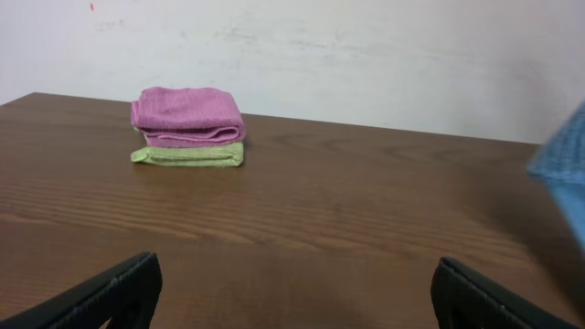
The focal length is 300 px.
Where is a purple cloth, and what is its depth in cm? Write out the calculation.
Position in the image: (187, 117)
Edge pixels: (132, 116), (240, 118)
Size in the image = sqrt((240 - 132)**2 + (118 - 116)**2) = 108 px
Actual size ~ 15.0 cm
Distance from the camera = focal length * actual size / size in the image = 300 * 15.0 / 108 = 41.7 cm
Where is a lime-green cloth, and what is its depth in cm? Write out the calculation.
Position in the image: (222, 155)
Edge pixels: (131, 159), (242, 153)
Size in the image = sqrt((242 - 131)**2 + (159 - 153)**2) = 111 px
Actual size ~ 15.7 cm
Distance from the camera = focal length * actual size / size in the image = 300 * 15.7 / 111 = 42.4 cm
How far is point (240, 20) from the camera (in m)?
0.546
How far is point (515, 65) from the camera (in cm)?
58.3
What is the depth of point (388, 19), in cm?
54.4
